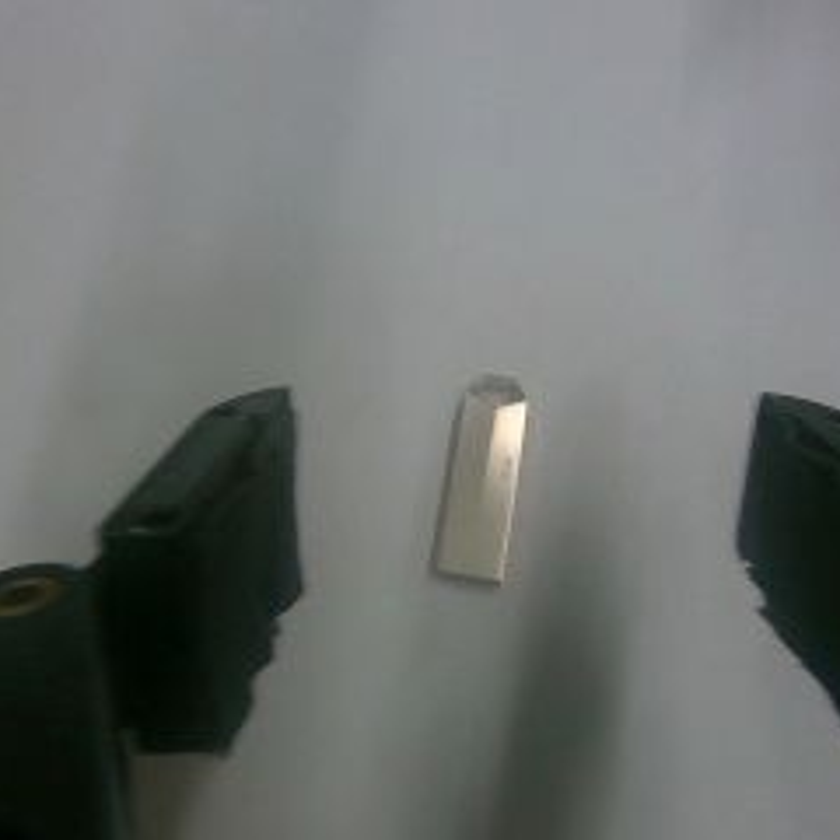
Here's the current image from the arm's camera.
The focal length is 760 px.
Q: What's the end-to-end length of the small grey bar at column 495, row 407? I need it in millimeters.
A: 39 mm
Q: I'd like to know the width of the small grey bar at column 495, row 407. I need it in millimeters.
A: 13 mm
